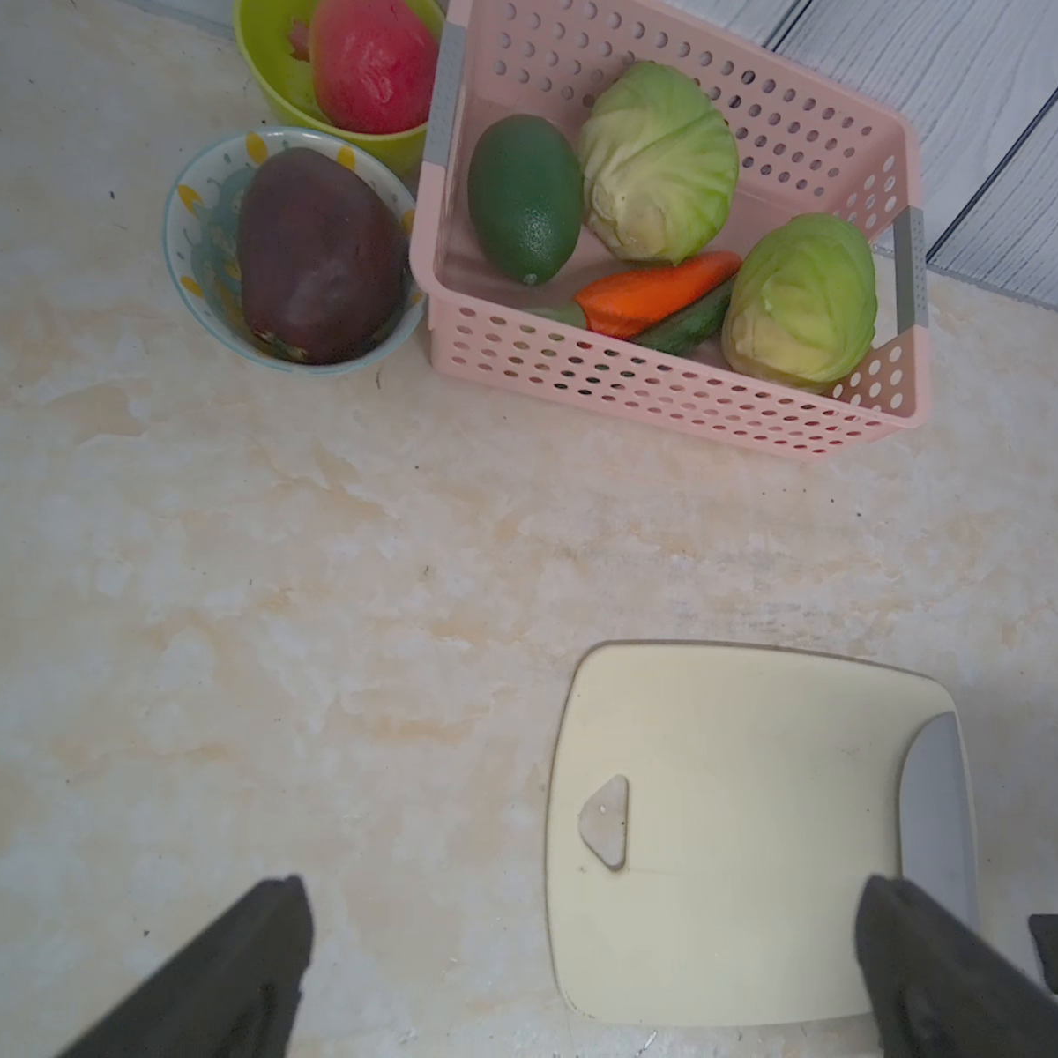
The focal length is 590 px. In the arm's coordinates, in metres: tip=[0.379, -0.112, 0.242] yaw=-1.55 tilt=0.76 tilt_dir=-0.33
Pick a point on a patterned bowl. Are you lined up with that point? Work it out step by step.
Patterned bowl: pixel (202, 211)
Going straight down, the gripper lands at: (422, 752)
Gap right in the picture: about -0.119 m
Gap up in the picture: about 0.237 m
Picture right, in the arm's axes = (cos(yaw), sin(yaw)) = (cos(-1.55), sin(-1.55)) = (0.021, -1.000)
Picture up, in the arm's axes = (-sin(yaw), cos(yaw)) = (1.000, 0.021)
Move = gap right * picture right + gap up * picture up = -0.119 * (0.021, -1.000) + 0.237 * (1.000, 0.021) = (0.235, 0.124) m
New position = tip + move = (0.379, -0.112) + (0.235, 0.124) = (0.614, 0.012) m
Length of the move = sqrt(0.235^2 + 0.124^2) = 0.266 m
Lined up (within 0.02 m)? 0.266 >= 0.02, so no
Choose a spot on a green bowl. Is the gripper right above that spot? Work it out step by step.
Green bowl: pixel (272, 53)
Going straight down, the gripper lands at: (422, 752)
Gap right in the picture: about -0.102 m
Gap up in the picture: about 0.349 m
Picture right, in the arm's axes = (cos(yaw), sin(yaw)) = (cos(-1.55), sin(-1.55)) = (0.021, -1.000)
Picture up, in the arm's axes = (-sin(yaw), cos(yaw)) = (1.000, 0.021)
Move = gap right * picture right + gap up * picture up = -0.102 * (0.021, -1.000) + 0.349 * (1.000, 0.021) = (0.347, 0.109) m
New position = tip + move = (0.379, -0.112) + (0.347, 0.109) = (0.726, -0.003) m
Length of the move = sqrt(0.347^2 + 0.109^2) = 0.364 m
Lined up (within 0.02 m)? 0.364 >= 0.02, so no
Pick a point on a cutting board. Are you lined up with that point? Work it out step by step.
Cutting board: pixel (731, 755)
Going straight down, the gripper lands at: (422, 752)
Gap right in the picture: about 0.180 m
Gap up in the picture: about -0.006 m
Picture right, in the arm's axes = (cos(yaw), sin(yaw)) = (cos(-1.55), sin(-1.55)) = (0.021, -1.000)
Picture up, in the arm's axes = (-sin(yaw), cos(yaw)) = (1.000, 0.021)
Move = gap right * picture right + gap up * picture up = 0.180 * (0.021, -1.000) + (-0.006) * (1.000, 0.021) = (-0.002, -0.180) m
New position = tip + move = (0.379, -0.112) + (-0.002, -0.180) = (0.377, -0.292) m
Length of the move = sqrt((-0.002)^2 + (-0.180)^2) = 0.180 m
Lined up (within 0.02 m)? 0.180 >= 0.02, so no
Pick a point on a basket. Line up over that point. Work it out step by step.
Basket: pixel (531, 56)
Going straight down, the gripper lands at: (422, 752)
Gap right in the picture: about 0.042 m
Gap up in the picture: about 0.381 m
Picture right, in the arm's axes = (cos(yaw), sin(yaw)) = (cos(-1.55), sin(-1.55)) = (0.021, -1.000)
Picture up, in the arm's axes = (-sin(yaw), cos(yaw)) = (1.000, 0.021)
Move = gap right * picture right + gap up * picture up = 0.042 * (0.021, -1.000) + 0.381 * (1.000, 0.021) = (0.382, -0.034) m
New position = tip + move = (0.379, -0.112) + (0.382, -0.034) = (0.761, -0.146) m
Length of the move = sqrt(0.382^2 + (-0.034)^2) = 0.384 m
Lined up before the move (within 0.02 m)? 0.384 >= 0.02, so no
